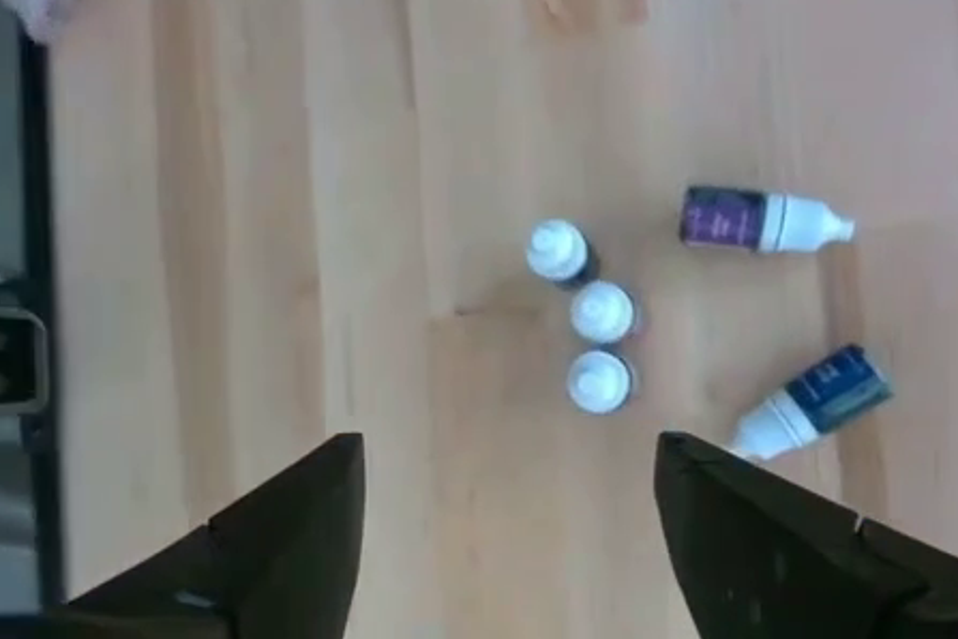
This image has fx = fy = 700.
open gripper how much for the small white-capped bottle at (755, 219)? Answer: Approximately 17mm.
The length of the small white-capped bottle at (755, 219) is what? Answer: It measures roughly 49mm.
